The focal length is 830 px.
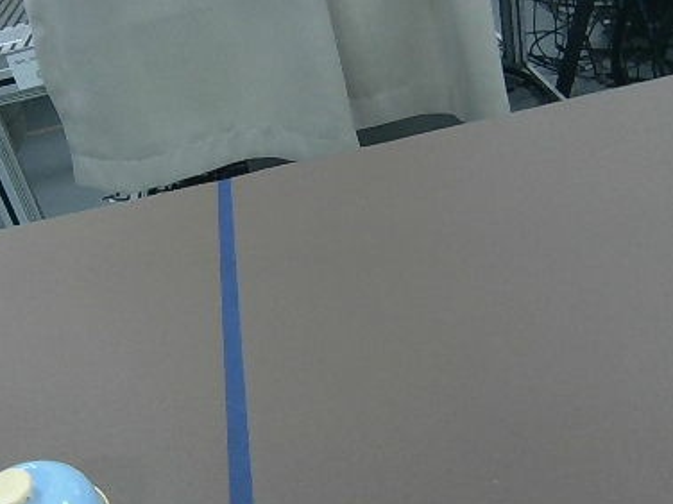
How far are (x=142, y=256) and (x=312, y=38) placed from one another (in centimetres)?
60.4

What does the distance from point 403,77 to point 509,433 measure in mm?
895

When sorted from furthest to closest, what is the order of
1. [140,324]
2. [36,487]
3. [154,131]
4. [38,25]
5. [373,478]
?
[154,131]
[38,25]
[140,324]
[373,478]
[36,487]

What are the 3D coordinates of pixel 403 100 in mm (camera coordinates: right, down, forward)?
(97, -221, 1212)

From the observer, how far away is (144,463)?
38.4 cm

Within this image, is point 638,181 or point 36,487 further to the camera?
point 638,181

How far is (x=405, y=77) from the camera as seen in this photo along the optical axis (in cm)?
119.4

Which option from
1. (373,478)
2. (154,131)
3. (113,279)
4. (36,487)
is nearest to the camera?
(36,487)

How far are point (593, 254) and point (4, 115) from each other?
38.86 inches

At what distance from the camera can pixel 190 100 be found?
1164mm

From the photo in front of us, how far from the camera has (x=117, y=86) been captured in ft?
3.680

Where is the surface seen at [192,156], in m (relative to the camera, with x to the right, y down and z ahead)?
(-0.210, -0.140, 1.198)

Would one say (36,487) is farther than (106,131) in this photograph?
No

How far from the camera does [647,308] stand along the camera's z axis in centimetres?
41.2

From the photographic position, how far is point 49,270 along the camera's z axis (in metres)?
0.547

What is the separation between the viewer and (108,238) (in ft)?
1.873

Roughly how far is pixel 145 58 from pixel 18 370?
74.0 cm

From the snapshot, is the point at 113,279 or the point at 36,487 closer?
the point at 36,487

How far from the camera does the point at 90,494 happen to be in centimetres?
33.4

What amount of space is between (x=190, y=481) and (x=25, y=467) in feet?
0.237

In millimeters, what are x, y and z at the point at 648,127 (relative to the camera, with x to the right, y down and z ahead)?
(205, -82, 559)

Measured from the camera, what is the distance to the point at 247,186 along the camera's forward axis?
1.951ft

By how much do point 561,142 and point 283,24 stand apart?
0.599 m
